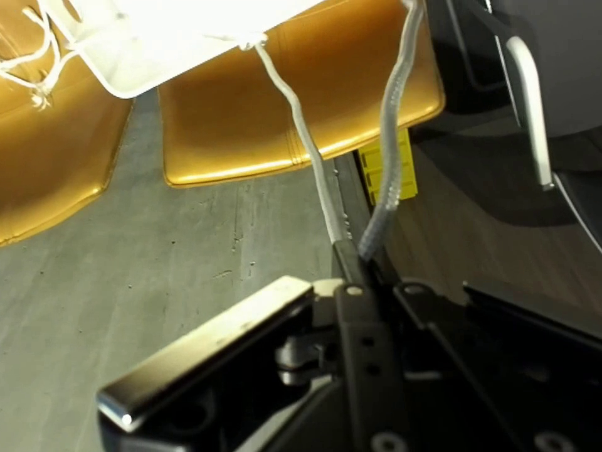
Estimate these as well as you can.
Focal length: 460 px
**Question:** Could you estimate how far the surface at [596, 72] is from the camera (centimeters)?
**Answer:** roughly 103.4 centimeters

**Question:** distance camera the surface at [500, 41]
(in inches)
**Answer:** roughly 34.3 inches

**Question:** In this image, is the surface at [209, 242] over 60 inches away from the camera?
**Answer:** nope

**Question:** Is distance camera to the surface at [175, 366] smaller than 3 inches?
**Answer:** nope

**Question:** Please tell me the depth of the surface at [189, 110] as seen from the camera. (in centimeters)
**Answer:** roughly 61.9 centimeters

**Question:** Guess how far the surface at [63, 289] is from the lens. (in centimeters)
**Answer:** roughly 65.6 centimeters

